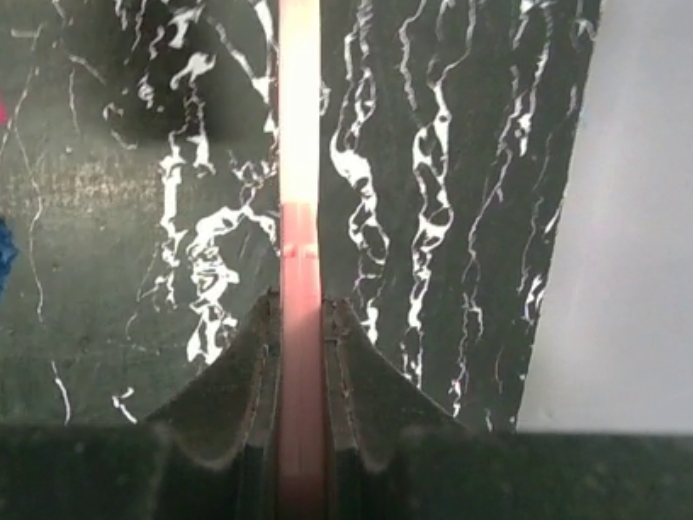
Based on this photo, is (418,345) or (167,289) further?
(418,345)

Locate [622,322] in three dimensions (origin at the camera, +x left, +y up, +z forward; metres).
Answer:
(-0.191, -0.042, 0.472)

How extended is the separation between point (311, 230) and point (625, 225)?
388 mm

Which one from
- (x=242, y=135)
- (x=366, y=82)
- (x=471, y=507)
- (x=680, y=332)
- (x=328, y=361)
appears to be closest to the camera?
(x=471, y=507)

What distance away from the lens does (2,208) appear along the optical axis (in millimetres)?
272

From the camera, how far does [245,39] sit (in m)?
0.301

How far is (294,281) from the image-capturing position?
0.391 feet

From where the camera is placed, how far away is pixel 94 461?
34 mm

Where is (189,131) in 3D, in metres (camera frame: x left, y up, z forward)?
(0.073, 0.059, 0.303)

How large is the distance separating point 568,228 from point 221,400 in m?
0.430

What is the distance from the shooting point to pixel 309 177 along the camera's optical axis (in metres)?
0.121

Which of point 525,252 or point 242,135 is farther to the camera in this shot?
point 525,252

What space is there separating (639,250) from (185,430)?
0.433 m

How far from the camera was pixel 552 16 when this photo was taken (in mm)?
398

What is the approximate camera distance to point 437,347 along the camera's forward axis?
1.487ft

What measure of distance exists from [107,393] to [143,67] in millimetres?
163

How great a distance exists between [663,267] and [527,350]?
0.382 ft

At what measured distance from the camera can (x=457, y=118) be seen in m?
0.388

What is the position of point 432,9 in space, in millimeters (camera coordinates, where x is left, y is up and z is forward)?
(-46, 133, 350)

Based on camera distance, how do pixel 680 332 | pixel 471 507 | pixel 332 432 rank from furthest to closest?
1. pixel 680 332
2. pixel 332 432
3. pixel 471 507

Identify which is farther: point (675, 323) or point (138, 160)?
point (675, 323)

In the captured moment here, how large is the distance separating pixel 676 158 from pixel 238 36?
0.938ft

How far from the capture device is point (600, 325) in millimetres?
487
